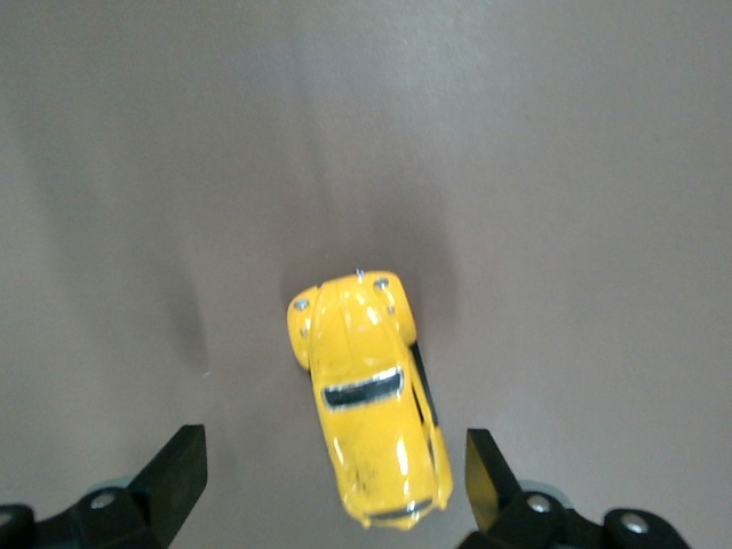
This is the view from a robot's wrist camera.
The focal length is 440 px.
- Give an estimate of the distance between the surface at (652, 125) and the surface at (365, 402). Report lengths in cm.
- Close to 15 centimetres.
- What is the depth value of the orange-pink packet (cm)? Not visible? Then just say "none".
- none
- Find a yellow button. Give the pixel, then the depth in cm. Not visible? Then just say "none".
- none
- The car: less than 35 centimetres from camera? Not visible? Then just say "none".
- yes
